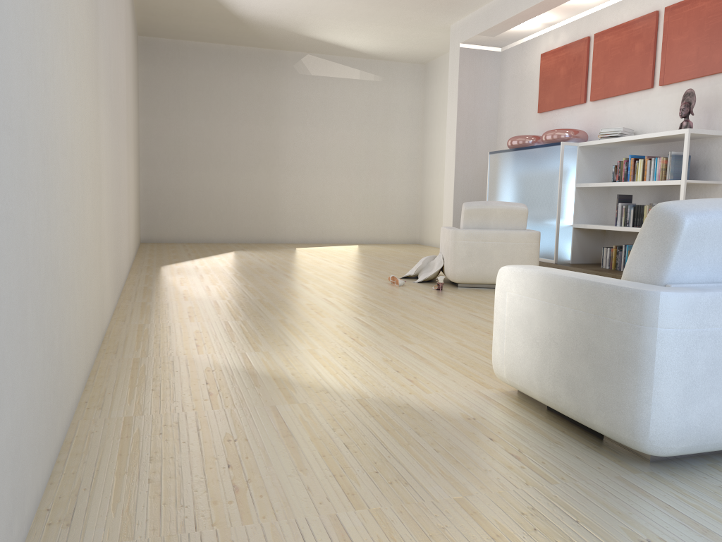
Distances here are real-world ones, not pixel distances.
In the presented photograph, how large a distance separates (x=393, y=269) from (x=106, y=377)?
5.15 meters

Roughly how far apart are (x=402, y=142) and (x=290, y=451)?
36.1 ft

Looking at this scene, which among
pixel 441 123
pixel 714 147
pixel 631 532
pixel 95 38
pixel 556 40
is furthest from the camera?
pixel 441 123

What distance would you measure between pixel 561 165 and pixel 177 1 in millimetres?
5803

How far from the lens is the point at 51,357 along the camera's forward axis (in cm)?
184

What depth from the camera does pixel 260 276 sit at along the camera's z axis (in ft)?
22.0

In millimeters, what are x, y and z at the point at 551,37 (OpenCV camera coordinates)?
(2566, -3135, 8411)

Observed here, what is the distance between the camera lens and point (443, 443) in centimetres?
213

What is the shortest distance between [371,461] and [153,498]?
0.66 meters

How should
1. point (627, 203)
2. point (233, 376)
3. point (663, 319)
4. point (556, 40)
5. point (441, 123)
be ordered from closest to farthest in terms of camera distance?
point (663, 319) < point (233, 376) < point (627, 203) < point (556, 40) < point (441, 123)

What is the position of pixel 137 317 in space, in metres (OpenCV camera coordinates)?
(-1.52, 0.31, 4.23)

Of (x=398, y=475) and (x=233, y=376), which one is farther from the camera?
(x=233, y=376)

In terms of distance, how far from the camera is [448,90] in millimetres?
9798

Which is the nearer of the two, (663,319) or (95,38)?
(663,319)

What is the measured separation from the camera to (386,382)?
2.83m

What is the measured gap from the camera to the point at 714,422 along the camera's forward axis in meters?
1.93

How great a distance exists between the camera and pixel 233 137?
11.5 metres

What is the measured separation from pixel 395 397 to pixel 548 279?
2.63 feet

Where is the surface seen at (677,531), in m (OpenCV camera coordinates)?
(0.80, 0.66, 1.58)

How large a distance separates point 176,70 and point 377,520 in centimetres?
1086

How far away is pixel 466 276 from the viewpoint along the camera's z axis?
20.0ft

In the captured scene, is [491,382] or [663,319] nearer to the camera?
[663,319]

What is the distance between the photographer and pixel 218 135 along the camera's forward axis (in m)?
11.4
